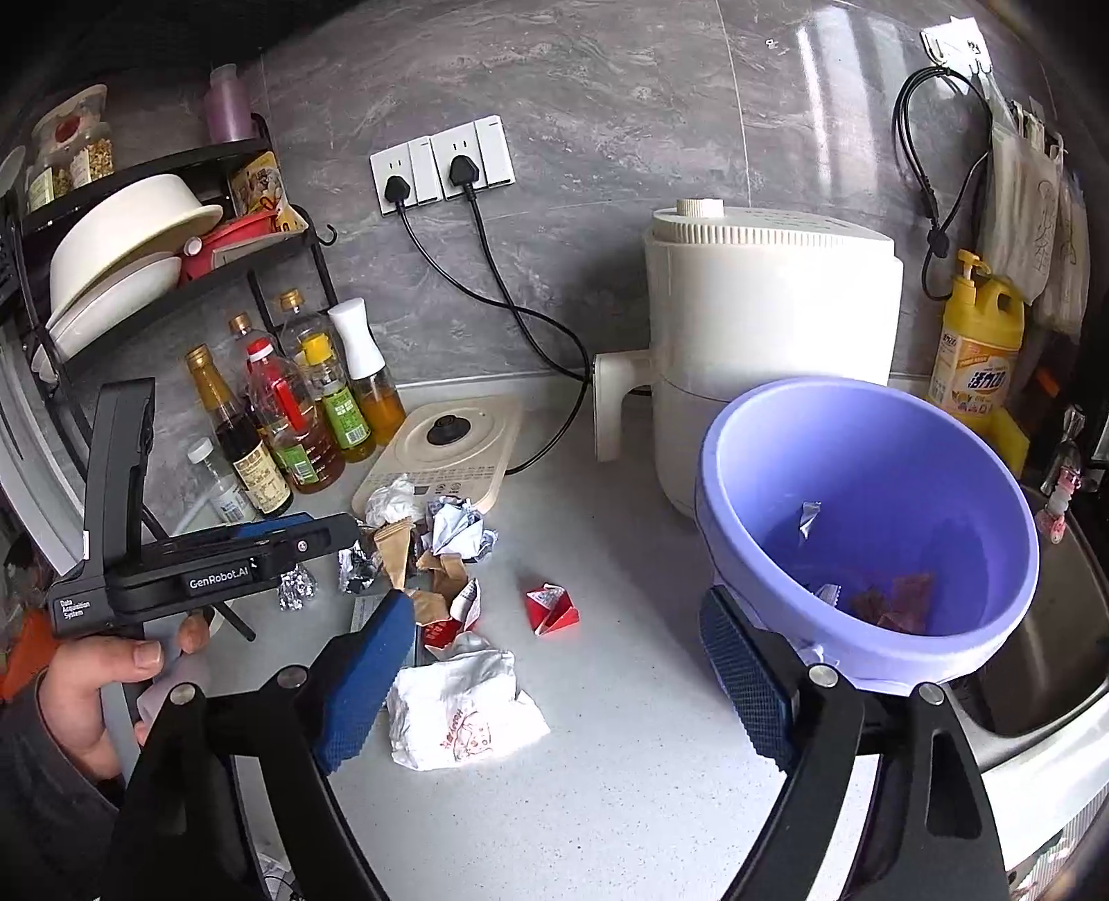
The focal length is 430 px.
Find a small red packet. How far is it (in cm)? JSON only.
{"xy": [548, 605], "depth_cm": 32.6}
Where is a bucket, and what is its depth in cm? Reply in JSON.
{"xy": [910, 489], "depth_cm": 20.8}
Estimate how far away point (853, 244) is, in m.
0.187
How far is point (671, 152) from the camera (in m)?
0.343
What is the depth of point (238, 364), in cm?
48.3
